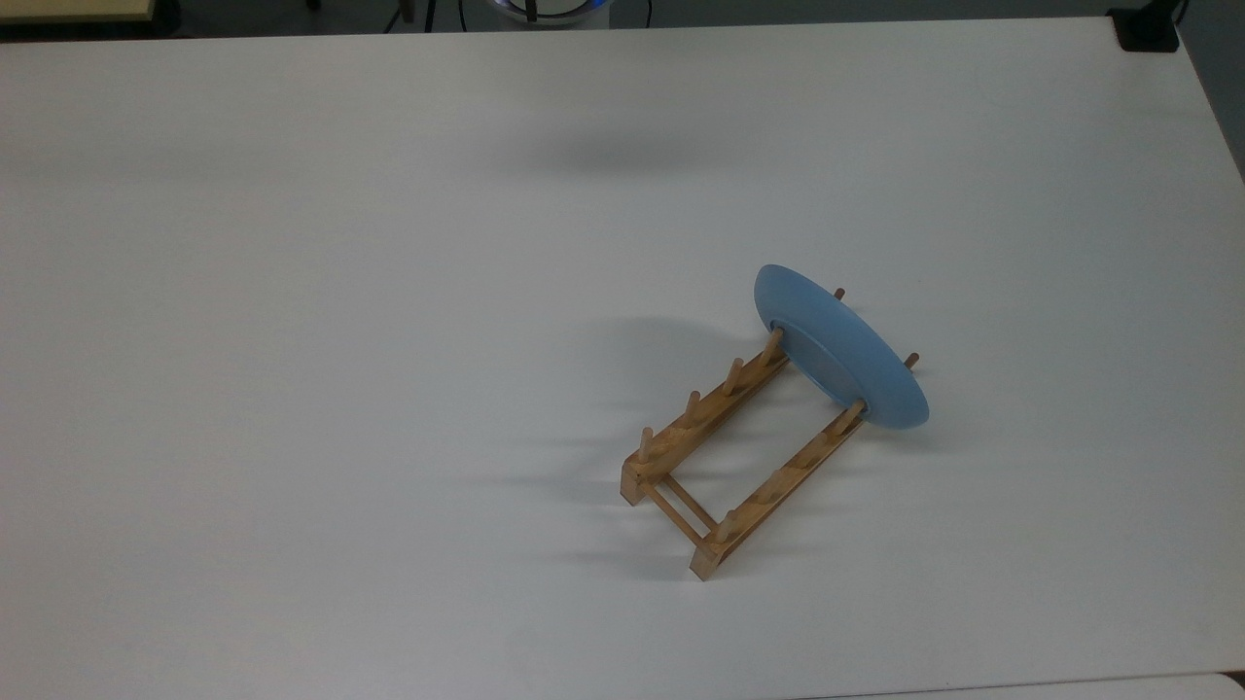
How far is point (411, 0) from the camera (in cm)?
65.3
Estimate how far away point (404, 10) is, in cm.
64.3
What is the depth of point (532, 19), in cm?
65.3
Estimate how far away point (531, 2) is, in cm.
63.9
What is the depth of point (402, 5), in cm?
63.8
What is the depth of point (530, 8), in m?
0.64
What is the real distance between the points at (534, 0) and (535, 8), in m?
0.007
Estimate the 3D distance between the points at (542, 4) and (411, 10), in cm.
9.9
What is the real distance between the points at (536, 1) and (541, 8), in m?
0.006
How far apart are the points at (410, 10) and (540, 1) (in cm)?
9.9
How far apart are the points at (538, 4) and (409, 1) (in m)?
0.10
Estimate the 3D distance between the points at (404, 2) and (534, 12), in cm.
9.5
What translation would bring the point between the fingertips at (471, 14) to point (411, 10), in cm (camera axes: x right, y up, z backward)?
-4.3, 0.0, 0.7
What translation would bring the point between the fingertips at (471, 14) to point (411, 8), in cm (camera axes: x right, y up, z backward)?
-4.3, 0.2, 0.7
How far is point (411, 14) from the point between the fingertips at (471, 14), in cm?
4.4
